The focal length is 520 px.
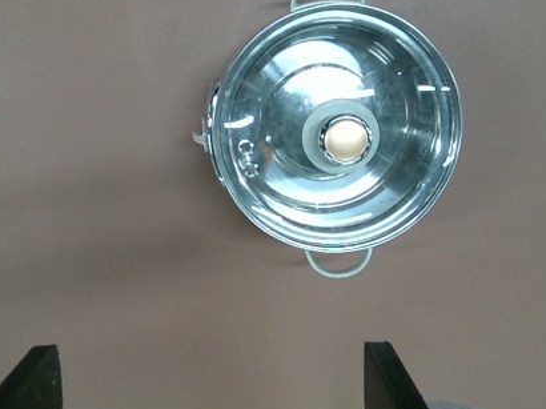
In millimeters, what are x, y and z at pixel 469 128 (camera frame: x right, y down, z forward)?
(237, -93, 630)

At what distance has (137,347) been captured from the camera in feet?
2.233

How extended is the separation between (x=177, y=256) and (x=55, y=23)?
1.048 feet

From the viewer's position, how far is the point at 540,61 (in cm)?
61.4

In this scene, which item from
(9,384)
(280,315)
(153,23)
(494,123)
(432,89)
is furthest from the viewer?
(280,315)

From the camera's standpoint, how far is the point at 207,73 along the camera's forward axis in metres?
0.603

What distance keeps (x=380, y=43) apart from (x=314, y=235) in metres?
0.203

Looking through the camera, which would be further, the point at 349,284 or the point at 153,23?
the point at 349,284

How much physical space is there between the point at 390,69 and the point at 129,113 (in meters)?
0.307

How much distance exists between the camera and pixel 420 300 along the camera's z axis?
2.229 feet

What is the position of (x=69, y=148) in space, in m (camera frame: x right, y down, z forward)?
(-0.250, -0.069, 0.618)

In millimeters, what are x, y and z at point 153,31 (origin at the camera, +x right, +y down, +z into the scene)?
(-141, -204, 589)

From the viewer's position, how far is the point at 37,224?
63.8cm

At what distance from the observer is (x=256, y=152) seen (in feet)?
1.743

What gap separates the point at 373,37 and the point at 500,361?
0.464m

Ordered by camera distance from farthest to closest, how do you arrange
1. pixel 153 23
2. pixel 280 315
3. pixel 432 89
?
pixel 280 315 → pixel 153 23 → pixel 432 89

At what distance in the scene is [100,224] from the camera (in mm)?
641

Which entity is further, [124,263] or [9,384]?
[124,263]

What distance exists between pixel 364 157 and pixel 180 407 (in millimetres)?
447

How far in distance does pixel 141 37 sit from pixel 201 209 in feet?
0.721

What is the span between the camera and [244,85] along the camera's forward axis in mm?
512

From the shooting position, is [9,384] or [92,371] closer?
[9,384]

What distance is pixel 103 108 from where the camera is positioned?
23.93 inches
